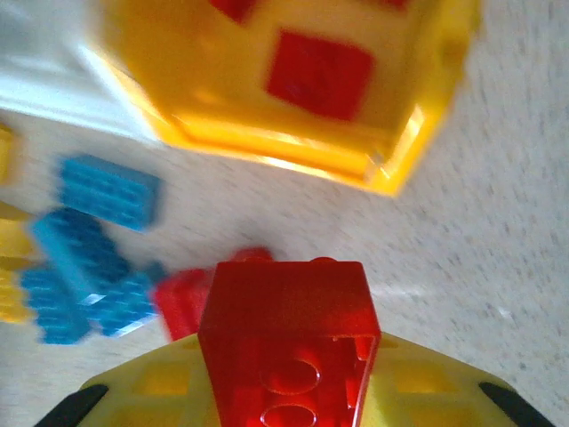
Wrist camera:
Give me the depth of the red lego seen at 289,330. In metres, please.
Answer: 0.067
Check which of the point at 197,406 and the point at 396,253 is farther from the camera.
Answer: point at 396,253
What's the range from the camera to the point at 16,165? In metres, please.
Answer: 0.247
The point at 191,199: more than 0.4 meters from the lens or not? True or false?
Answer: False.
How far do you reckon the point at 396,253 is from the red lego seen at 289,330? In metres, please.
Answer: 0.147
